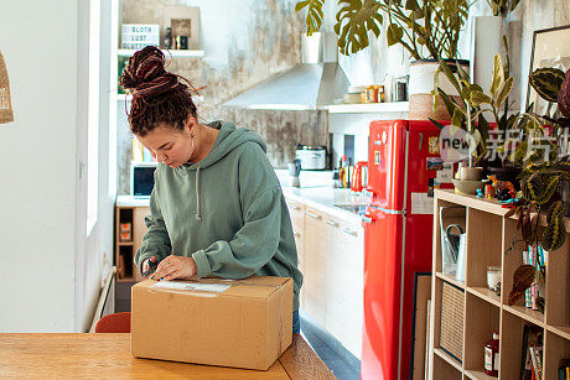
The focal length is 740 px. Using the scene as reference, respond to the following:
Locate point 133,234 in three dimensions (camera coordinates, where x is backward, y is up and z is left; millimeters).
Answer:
(-6001, -365, 1241)

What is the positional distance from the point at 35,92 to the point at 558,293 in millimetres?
2250

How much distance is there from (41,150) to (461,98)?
1.94 meters

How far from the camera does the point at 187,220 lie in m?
2.11

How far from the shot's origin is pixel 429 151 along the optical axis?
146 inches

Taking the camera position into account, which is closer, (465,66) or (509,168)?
(509,168)

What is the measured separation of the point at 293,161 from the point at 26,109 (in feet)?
13.1

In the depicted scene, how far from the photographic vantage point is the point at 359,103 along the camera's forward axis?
18.1ft

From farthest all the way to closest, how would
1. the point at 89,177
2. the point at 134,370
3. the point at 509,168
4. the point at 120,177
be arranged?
the point at 120,177
the point at 89,177
the point at 509,168
the point at 134,370

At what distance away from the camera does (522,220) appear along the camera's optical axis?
103 inches

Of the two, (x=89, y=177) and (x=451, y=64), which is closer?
(x=451, y=64)

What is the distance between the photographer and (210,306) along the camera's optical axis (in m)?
1.74

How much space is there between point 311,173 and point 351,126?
0.55 meters

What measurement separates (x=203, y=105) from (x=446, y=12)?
3.45 metres

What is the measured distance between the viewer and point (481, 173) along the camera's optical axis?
330 cm

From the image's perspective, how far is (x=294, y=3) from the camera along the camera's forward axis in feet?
22.5

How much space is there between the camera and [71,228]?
10.8 ft

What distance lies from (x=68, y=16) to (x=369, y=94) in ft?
8.68

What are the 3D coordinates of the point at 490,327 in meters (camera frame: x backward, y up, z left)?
(-3.31, -0.58, -0.87)

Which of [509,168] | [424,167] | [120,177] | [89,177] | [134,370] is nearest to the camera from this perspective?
[134,370]

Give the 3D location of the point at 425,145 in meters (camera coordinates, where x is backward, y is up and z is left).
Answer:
(-3.70, 0.22, -0.68)

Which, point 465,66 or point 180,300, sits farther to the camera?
point 465,66

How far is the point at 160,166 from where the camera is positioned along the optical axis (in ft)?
7.31
